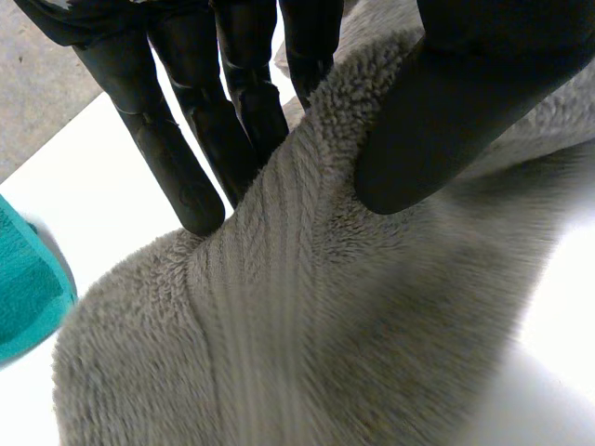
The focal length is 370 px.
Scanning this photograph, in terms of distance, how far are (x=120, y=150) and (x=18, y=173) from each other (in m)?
0.295

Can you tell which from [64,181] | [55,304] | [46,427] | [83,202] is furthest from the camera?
[64,181]

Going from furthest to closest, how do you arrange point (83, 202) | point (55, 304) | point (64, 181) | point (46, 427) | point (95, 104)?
point (95, 104) → point (64, 181) → point (83, 202) → point (55, 304) → point (46, 427)

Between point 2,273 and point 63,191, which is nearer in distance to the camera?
point 2,273

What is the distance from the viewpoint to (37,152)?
0.578 m

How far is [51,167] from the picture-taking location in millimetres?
483

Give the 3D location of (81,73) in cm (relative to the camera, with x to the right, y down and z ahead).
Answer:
(-34.7, -24.4, 57.8)

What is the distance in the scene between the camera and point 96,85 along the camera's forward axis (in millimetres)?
597

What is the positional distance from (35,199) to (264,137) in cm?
43.2

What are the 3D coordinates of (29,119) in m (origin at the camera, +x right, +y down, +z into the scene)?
(-0.420, -0.167, 0.564)

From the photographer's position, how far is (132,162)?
358 millimetres

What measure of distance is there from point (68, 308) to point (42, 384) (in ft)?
0.160

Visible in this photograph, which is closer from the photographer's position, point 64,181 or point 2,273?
point 2,273

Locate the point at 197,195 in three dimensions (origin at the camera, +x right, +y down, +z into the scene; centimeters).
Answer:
(-3.2, -1.0, 11.5)

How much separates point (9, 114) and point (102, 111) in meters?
0.154

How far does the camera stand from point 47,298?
26.1 cm

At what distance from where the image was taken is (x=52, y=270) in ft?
0.881

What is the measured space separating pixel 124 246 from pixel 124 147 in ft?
0.546

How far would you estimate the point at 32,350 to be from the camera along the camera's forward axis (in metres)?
0.252

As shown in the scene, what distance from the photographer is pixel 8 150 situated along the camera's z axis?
56.4 cm

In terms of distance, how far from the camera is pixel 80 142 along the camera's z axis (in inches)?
19.20

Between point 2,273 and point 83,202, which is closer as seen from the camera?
point 2,273

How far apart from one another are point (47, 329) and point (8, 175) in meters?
0.460
